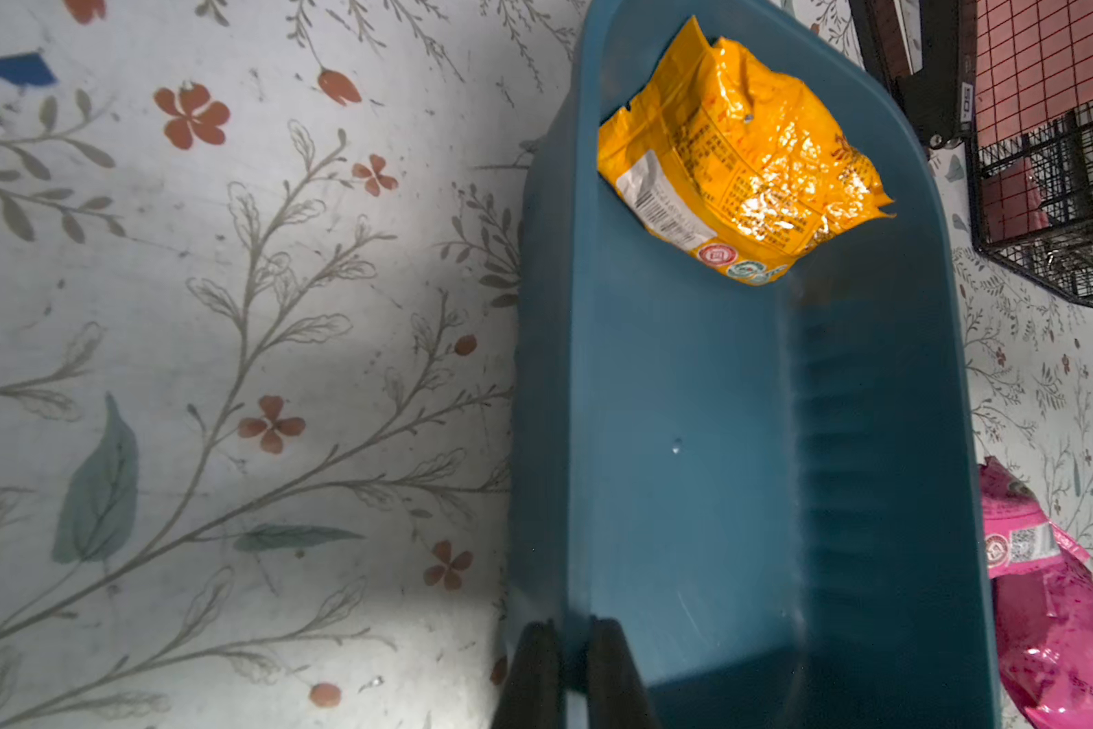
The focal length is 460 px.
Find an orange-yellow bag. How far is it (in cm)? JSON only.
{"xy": [728, 158], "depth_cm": 15.2}
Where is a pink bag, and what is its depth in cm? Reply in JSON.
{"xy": [1043, 590], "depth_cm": 26.1}
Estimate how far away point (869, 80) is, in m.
0.171
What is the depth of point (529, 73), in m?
0.170
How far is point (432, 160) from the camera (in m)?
0.149
